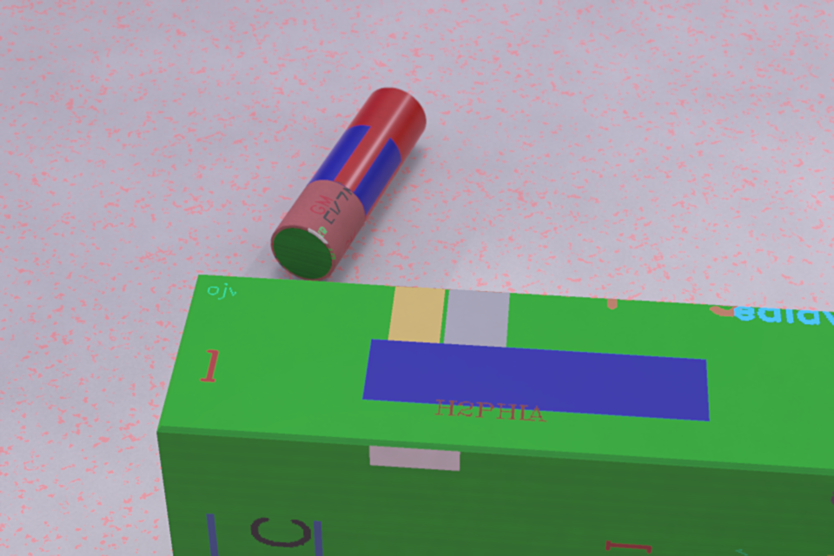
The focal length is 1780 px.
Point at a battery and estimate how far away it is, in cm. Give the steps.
Position in the image: (348, 184)
Endpoints: (321, 164), (377, 202)
Apparent size = √((377 - 321)² + (202 - 164)²) = 68 px
Physical size ≈ 1.8 cm
Depth = focal length · physical size / apparent size = 1780 · 1.8 / 68 = 47.1 cm
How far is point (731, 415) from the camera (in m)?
0.307
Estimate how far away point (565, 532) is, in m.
0.313
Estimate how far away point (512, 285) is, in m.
0.461
